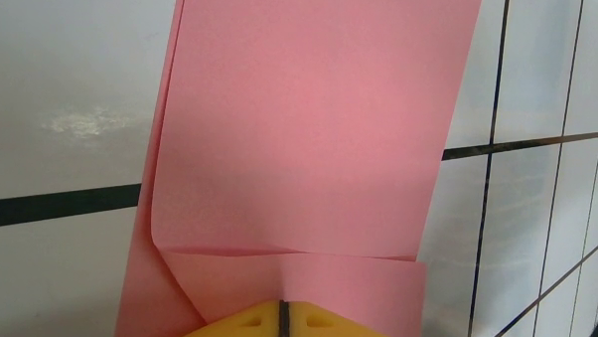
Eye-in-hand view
(1) How far ahead of the fingertips, along the gripper's axis, is the partly pink sheet seen at (318, 48)? Use a full sentence.
Solution: The approach-axis offset between the TCP and the partly pink sheet seen at (318, 48) is 2.7 cm.
